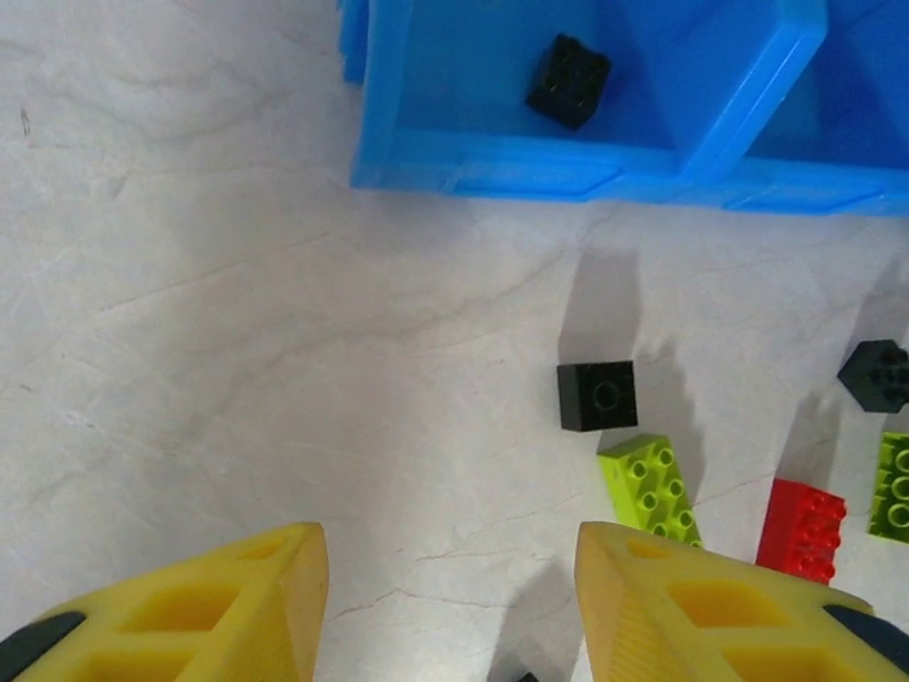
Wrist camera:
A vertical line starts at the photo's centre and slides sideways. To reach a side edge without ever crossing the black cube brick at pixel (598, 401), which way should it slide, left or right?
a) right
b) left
b)
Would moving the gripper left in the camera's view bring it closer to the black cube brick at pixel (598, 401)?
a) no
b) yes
a)
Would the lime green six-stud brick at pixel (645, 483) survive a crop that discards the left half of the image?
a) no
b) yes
b)
